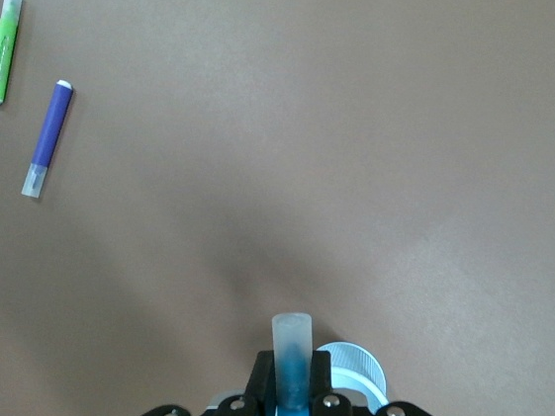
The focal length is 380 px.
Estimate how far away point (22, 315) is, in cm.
40.9
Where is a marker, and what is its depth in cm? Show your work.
Location: (62, 93)
Edge pixels: (29, 196), (66, 81)
Apparent size = √((66 − 29)² + (196 − 81)²) = 121 px
Actual size ≈ 13.3 cm
Depth = focal length × actual size / apparent size = 380 × 13.3 / 121 = 41.8 cm
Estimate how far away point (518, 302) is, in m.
0.348
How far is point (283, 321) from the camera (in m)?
0.148
